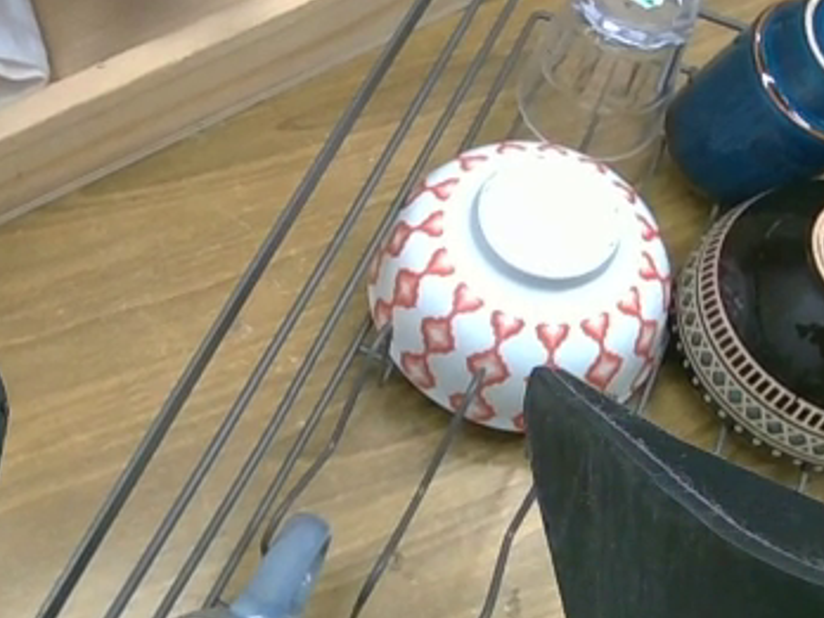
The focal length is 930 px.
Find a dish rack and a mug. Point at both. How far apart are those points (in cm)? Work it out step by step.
Dish rack: pixel (287, 415), depth ≈ 37.1 cm
Mug: pixel (803, 98), depth ≈ 32.4 cm
Difference in the image plane ≈ 21.8 cm
Depth difference = 37.1 - 32.4 = 4.7 cm
Total distance = √(difference in the image plane² + depth difference²) = √(21.8² + 4.7²) = 22.3 cm
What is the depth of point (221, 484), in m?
0.36
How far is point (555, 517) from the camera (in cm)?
13.5
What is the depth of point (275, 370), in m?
0.38
